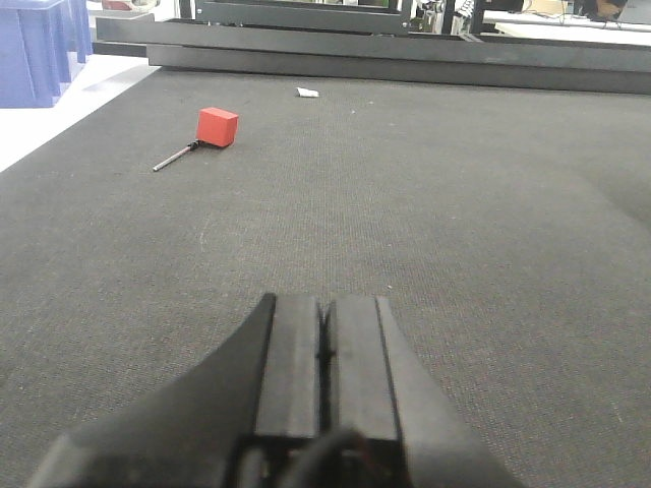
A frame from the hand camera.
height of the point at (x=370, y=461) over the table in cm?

13.9

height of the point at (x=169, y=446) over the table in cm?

14.7

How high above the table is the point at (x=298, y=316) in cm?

13.6

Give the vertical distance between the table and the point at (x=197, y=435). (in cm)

14.6

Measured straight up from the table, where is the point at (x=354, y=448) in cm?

14.0

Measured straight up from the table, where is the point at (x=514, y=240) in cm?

0.0

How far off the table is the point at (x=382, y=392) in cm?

13.9

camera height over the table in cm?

20.1

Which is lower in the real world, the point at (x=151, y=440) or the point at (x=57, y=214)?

point at (x=57, y=214)

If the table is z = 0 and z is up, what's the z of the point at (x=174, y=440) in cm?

14.7

